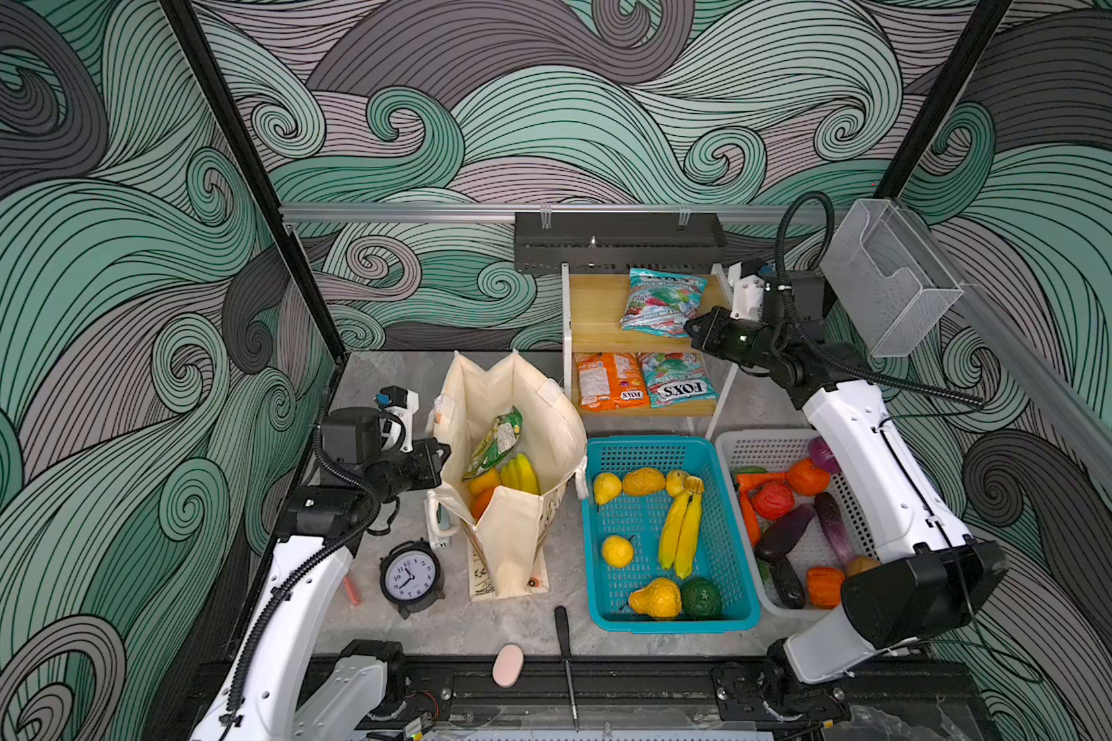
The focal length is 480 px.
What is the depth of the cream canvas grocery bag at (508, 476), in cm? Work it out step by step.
True size ≈ 42.8 cm
Endpoints: (508, 354), (508, 597)
Size in pixels = 597 - 354 = 243 px
Depth = focal length · true size / size in pixels = 480 · 42.8 / 243 = 84.5 cm
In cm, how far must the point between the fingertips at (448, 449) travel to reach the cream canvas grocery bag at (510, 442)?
21.3
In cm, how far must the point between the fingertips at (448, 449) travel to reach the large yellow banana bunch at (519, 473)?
20.7
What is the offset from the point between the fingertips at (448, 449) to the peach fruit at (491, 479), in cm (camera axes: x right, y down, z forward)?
4.6, 7.9, 18.0
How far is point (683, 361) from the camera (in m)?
0.957
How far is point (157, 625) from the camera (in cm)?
70.0
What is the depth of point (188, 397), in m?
0.763
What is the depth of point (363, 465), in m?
0.551
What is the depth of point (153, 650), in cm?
69.3
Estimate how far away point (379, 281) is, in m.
1.119
